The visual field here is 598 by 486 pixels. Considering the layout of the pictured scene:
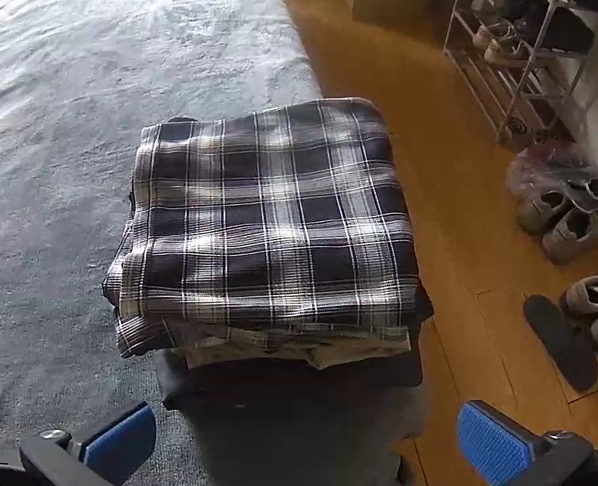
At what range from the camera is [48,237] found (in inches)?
20.41

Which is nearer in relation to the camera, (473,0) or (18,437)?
(18,437)

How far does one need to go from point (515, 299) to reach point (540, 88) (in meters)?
0.67

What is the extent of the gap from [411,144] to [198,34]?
2.391 feet

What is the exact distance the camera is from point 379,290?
346 millimetres

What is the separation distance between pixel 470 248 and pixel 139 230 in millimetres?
920

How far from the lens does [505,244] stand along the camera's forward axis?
1.12m

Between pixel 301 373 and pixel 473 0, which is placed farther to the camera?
pixel 473 0

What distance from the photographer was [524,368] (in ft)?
3.13

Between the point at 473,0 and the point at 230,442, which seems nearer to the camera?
the point at 230,442

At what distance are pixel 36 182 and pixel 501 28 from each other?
1.26m

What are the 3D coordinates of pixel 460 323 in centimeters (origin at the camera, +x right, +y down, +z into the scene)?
(35.9, 17.4, 101.0)

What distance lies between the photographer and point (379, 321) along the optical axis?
1.122 ft

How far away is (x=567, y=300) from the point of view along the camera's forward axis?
1009 millimetres

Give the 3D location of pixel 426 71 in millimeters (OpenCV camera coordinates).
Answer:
(407, -566, 1456)

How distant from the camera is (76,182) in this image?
56.1 cm

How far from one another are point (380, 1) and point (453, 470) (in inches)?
60.32

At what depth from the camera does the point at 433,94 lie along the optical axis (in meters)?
1.40

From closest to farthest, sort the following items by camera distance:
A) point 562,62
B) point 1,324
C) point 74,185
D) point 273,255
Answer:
point 273,255
point 1,324
point 74,185
point 562,62

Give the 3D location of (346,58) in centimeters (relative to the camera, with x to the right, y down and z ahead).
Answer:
(14.9, -60.4, 147.5)

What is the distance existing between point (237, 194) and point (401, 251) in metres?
0.14

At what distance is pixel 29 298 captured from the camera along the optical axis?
47.5 cm

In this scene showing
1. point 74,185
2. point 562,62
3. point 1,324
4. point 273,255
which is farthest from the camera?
point 562,62
